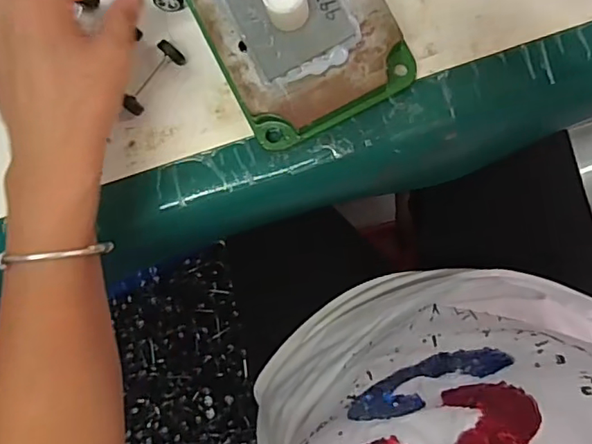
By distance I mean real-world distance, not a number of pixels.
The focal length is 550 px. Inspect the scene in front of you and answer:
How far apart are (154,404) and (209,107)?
27.32 inches

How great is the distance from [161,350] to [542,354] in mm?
766

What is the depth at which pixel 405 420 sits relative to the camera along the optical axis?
0.287 m

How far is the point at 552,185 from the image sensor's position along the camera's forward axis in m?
0.569

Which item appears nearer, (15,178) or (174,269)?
(15,178)

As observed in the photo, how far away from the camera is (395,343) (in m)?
0.397

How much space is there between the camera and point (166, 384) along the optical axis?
37.37 inches

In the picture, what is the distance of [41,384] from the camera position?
313 mm

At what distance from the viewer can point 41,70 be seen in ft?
0.960

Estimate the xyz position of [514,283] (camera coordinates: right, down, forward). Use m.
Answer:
(0.190, 0.053, 0.472)

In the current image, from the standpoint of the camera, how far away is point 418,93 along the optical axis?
36.9 cm

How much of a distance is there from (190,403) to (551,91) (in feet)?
2.603

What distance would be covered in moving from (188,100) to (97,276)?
13.5 cm

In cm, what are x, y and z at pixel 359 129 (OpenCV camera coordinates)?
(4.4, -6.4, 37.3)

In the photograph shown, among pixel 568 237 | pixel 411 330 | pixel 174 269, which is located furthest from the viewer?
pixel 174 269

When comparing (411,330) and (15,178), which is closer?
(15,178)

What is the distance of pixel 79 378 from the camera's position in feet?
1.059

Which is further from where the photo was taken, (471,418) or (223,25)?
(223,25)

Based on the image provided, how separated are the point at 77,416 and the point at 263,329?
0.323 meters

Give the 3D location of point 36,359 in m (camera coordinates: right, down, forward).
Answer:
(-0.143, 0.075, 0.311)

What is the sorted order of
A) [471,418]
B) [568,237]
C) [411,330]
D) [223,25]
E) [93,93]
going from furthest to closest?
[568,237] → [411,330] → [223,25] → [93,93] → [471,418]

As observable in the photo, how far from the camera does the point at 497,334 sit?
349 mm

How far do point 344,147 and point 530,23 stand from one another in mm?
149
